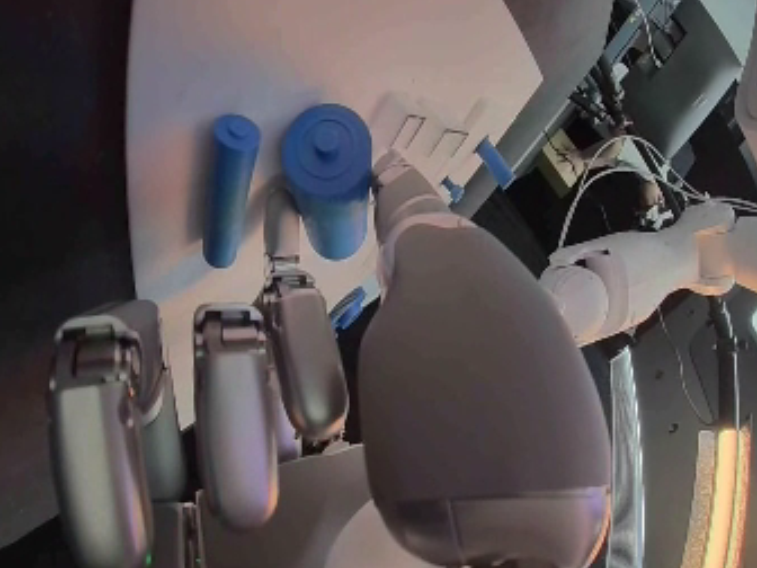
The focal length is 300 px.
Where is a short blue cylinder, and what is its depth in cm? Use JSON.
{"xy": [235, 140], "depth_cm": 8.0}
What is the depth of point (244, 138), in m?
0.081
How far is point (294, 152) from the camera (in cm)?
10.9
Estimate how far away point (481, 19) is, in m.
0.131
